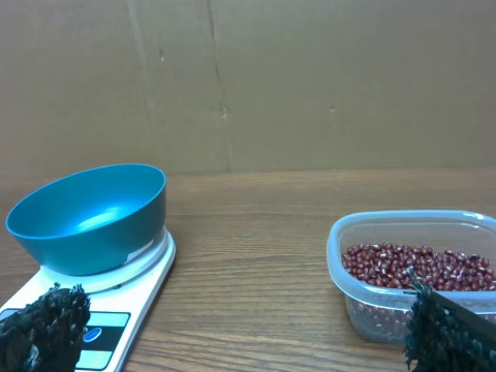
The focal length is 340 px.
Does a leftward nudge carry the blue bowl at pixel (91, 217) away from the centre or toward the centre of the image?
away from the centre
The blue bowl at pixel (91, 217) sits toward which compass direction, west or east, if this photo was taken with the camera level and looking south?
east
